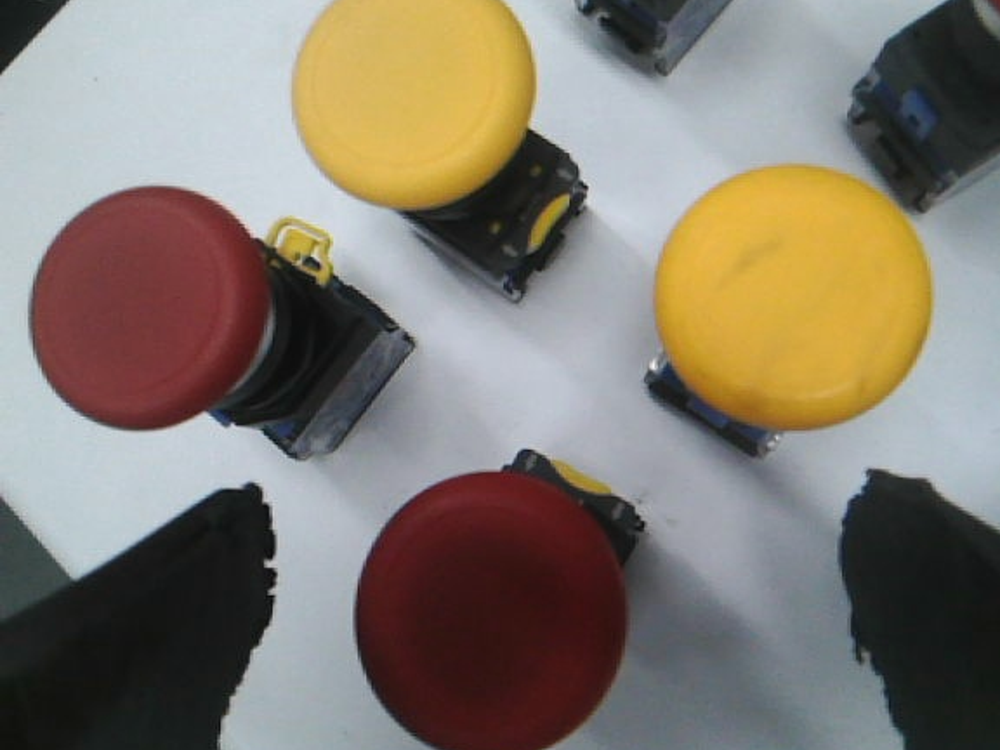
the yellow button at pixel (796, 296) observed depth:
4.6 in
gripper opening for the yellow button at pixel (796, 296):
1.5 in
